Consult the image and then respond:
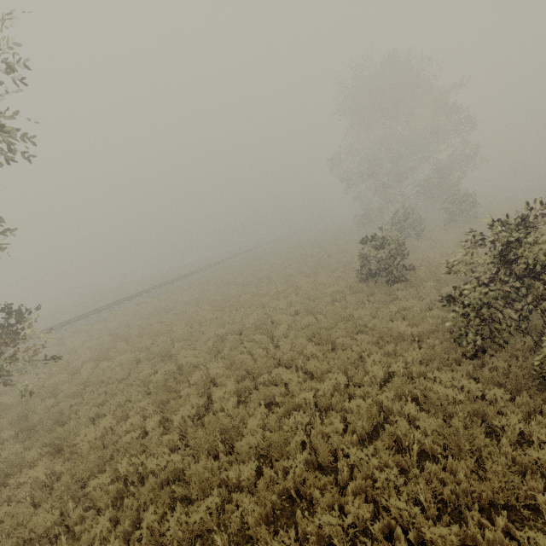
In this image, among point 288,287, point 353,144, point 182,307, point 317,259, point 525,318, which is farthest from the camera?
point 353,144

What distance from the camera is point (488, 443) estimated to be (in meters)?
4.69

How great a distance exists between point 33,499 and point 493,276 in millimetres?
12407

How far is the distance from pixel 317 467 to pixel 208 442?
8.27 ft

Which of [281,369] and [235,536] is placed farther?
[281,369]

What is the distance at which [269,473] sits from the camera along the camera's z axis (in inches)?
211

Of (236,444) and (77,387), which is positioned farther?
(77,387)

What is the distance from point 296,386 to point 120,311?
20881 mm

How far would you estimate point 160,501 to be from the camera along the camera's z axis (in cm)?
498

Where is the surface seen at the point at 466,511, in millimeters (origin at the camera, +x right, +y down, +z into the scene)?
(2820, 3480, 3984)

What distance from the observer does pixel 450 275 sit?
12.5 m

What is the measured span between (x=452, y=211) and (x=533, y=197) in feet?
43.0

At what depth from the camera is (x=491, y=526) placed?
12.3ft

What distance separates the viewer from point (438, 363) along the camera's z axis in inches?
287

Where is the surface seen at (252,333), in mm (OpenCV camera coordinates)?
(-881, 2642, 11992)

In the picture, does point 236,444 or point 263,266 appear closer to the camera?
point 236,444

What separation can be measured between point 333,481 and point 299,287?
44.3 feet

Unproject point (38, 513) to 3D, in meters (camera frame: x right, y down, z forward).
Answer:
(-4.84, 4.96, 5.64)

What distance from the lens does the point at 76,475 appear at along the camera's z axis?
6.15 meters

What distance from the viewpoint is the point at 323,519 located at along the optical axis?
4020 mm

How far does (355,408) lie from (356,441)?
2.22 ft

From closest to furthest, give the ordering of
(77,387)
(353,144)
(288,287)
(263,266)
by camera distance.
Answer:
(77,387) → (288,287) → (263,266) → (353,144)
